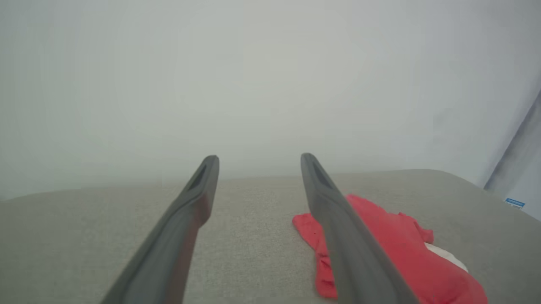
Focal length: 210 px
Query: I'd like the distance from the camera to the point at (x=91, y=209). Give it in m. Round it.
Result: 0.33 metres.
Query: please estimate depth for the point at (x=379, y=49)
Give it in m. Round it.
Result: 0.57 metres.
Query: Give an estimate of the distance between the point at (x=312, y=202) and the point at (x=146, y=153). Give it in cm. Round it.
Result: 56 centimetres.
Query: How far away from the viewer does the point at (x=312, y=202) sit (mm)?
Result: 85 millimetres.
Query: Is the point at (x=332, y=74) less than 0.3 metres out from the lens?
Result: No.
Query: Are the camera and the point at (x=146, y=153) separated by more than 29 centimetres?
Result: Yes.
